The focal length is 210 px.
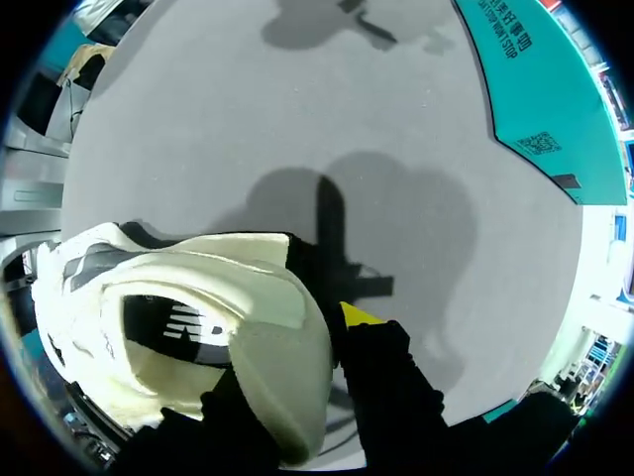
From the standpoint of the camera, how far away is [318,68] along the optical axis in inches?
5.50

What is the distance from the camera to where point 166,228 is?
0.146 meters

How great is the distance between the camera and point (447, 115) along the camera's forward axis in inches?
5.60

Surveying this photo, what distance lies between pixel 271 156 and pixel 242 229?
2.28 inches

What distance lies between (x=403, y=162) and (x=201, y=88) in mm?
190

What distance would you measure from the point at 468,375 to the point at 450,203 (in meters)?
0.209

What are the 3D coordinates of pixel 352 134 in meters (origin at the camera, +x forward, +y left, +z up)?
(0.144, -0.023, 0.069)

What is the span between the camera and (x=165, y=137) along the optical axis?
0.463 feet

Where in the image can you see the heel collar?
(282, 328)

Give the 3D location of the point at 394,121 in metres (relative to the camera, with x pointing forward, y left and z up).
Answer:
(0.143, -0.058, 0.084)

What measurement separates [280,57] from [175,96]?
10.9 centimetres

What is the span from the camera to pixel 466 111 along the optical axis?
142 mm

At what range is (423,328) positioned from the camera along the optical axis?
6.01 inches

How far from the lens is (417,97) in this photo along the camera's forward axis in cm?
14.1

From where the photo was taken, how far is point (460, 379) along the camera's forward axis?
0.517ft
